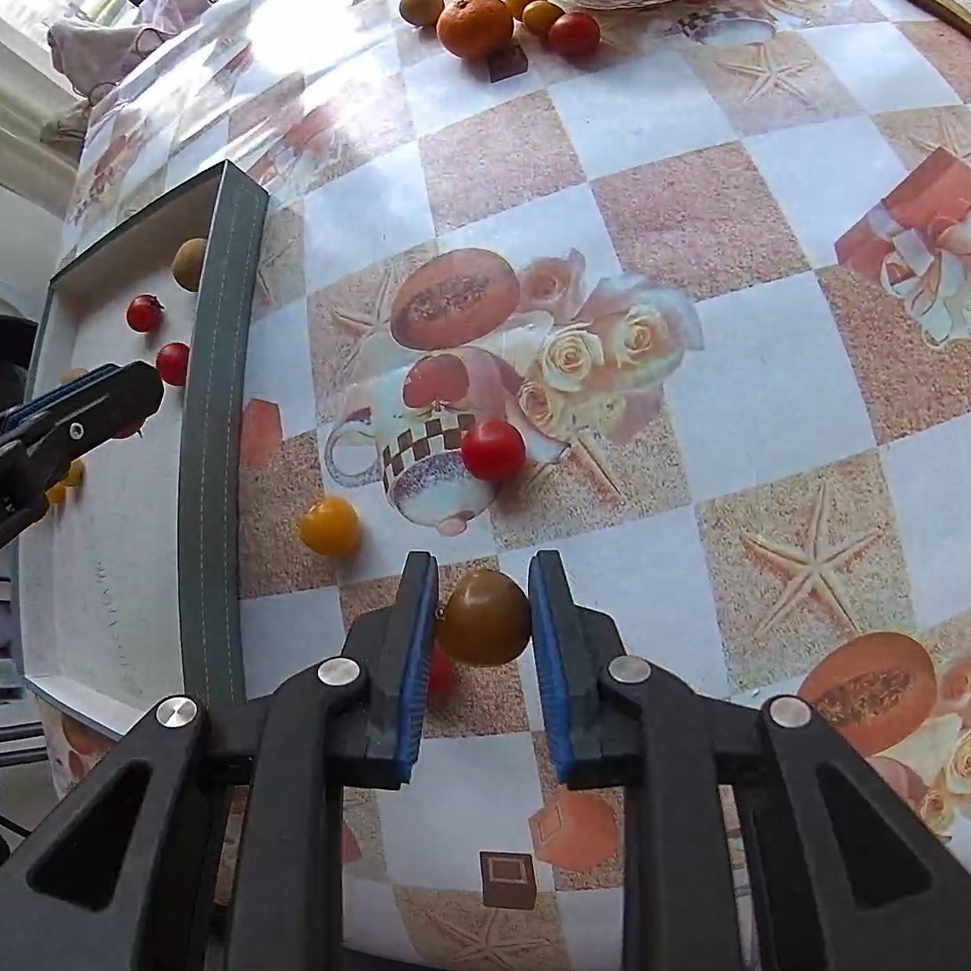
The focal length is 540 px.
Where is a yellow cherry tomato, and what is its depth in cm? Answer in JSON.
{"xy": [329, 526], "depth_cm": 18.3}
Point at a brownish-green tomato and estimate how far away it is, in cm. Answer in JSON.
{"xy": [485, 618], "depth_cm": 10.6}
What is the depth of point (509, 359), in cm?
18.8
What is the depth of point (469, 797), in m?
0.158
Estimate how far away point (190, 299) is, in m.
0.260
